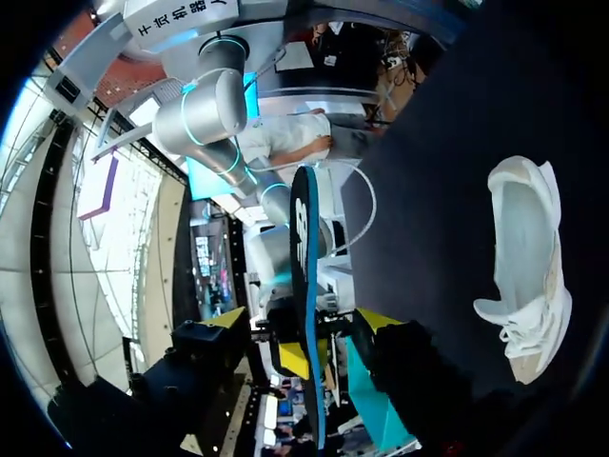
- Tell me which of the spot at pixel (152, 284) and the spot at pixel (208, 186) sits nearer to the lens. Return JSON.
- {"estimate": "spot at pixel (208, 186)"}
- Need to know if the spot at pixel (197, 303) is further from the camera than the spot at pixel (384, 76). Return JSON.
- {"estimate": true}
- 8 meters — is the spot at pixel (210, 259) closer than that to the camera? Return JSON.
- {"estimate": true}
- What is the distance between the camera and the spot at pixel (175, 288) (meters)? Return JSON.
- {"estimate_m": 4.89}
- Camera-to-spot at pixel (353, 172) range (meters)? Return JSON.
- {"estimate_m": 0.81}
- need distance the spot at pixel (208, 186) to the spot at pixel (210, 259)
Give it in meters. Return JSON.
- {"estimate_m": 5.13}
